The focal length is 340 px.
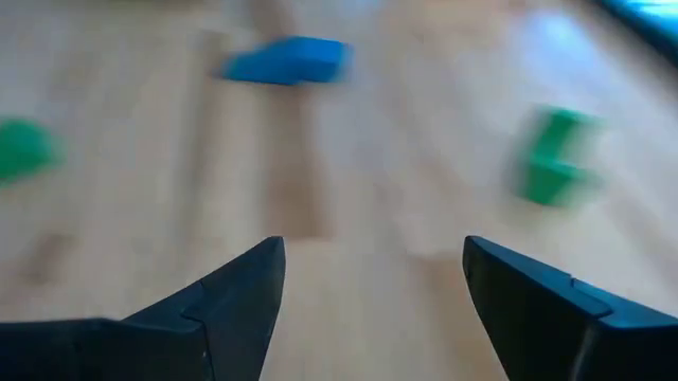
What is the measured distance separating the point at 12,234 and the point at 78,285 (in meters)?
0.056

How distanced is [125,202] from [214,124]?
3.06 inches

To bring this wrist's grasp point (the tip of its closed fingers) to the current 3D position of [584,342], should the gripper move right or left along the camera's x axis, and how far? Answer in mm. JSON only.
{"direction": "right", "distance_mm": 31}

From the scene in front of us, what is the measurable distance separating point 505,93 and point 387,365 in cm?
22.8

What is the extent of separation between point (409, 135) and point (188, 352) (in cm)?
21.3

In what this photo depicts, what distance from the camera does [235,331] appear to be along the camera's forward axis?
0.071m

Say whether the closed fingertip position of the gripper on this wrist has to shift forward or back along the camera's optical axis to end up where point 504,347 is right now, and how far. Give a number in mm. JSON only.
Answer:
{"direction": "back", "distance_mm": 25}

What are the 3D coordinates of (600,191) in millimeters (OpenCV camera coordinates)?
(165, -1, 221)

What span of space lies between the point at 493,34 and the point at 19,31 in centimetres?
43.2

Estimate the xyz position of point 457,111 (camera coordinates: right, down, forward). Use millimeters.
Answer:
(85, -61, 261)

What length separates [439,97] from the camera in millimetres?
271

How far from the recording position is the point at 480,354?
160mm

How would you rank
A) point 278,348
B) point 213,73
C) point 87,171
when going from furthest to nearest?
point 213,73
point 87,171
point 278,348

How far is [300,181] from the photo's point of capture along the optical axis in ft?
0.709

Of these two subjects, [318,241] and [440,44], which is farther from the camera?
[440,44]

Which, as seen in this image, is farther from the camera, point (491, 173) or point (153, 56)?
point (153, 56)

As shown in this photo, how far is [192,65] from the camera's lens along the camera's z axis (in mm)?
284

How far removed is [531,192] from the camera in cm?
20.8

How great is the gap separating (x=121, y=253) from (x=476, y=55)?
311mm

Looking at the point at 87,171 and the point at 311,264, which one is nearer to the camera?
the point at 311,264

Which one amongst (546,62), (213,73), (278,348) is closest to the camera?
(278,348)

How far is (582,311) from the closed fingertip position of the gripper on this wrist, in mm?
58

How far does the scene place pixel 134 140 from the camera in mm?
231

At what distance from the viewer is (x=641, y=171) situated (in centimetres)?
23.2

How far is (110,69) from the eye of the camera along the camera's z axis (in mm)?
277

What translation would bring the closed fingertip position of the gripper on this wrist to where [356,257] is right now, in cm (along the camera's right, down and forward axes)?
(-0.5, 1.7, 7.8)

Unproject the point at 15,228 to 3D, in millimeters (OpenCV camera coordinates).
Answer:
(-183, 20, 189)
